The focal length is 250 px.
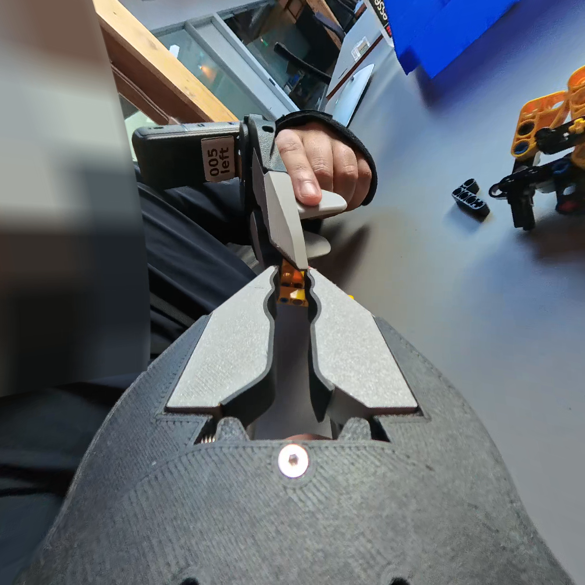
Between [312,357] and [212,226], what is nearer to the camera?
[312,357]

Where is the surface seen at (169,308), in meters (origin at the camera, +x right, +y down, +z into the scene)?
(-0.162, 0.021, 0.324)

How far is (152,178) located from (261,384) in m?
0.205

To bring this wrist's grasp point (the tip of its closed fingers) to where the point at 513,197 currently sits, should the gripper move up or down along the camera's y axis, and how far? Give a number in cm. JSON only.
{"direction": "up", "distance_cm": 3.2}

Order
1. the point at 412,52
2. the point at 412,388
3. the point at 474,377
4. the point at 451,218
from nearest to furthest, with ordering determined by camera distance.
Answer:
the point at 412,388, the point at 474,377, the point at 451,218, the point at 412,52

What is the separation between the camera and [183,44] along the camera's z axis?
3.409 metres

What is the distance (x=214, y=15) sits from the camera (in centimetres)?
368.1

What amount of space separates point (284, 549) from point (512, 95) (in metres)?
0.299

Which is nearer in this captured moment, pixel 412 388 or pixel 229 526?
pixel 229 526

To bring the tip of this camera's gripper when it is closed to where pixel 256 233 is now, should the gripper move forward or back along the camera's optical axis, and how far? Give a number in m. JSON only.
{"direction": "forward", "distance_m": 0.038}

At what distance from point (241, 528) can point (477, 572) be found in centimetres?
3.7

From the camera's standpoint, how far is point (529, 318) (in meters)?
0.111

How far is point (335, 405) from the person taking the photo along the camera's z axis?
70 mm

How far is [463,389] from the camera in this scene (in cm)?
11.6

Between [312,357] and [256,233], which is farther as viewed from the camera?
[256,233]

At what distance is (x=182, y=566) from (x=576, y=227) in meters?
0.184

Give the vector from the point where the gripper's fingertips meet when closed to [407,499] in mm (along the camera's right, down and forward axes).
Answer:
(21, 52, -108)

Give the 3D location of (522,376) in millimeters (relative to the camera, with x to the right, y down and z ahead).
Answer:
(96, 35, 102)

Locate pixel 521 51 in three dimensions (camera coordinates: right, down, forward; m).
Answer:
(0.194, -0.205, 0.208)

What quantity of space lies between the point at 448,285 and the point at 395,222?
0.292 feet

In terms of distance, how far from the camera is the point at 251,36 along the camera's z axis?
462.8 cm

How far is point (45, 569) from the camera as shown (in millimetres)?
40

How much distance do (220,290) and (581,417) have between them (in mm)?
350

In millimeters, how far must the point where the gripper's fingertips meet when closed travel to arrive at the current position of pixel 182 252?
258

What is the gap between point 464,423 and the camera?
61 millimetres

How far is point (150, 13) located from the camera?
292.5cm

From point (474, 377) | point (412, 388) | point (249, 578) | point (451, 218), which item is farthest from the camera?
point (451, 218)
